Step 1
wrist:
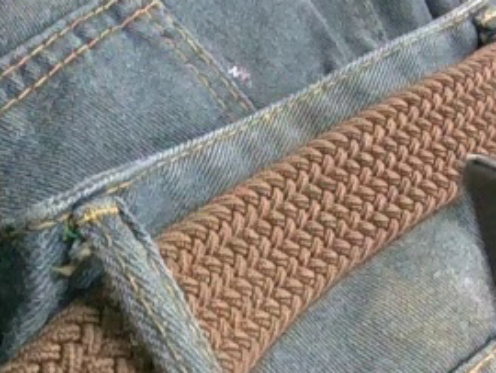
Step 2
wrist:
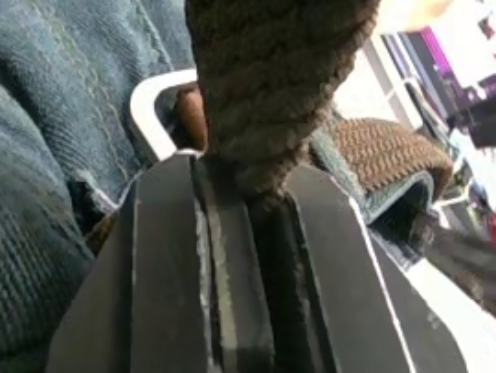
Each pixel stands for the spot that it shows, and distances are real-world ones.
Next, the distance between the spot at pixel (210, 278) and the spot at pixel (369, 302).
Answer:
about 1.5 cm
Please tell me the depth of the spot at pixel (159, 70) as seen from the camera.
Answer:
about 16.2 cm
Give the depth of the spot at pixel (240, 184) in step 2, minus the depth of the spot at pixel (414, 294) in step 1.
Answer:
-8.6 cm
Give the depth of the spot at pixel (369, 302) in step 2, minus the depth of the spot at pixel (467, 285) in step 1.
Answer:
-10.9 cm
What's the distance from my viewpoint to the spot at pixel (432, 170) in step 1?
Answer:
about 17.6 cm
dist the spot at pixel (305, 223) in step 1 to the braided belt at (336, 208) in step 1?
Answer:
about 1.0 cm
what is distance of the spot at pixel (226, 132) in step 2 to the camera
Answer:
about 7.9 cm
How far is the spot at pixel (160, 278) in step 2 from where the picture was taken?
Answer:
about 6.6 cm
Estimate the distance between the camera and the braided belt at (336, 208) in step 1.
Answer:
about 15.3 cm
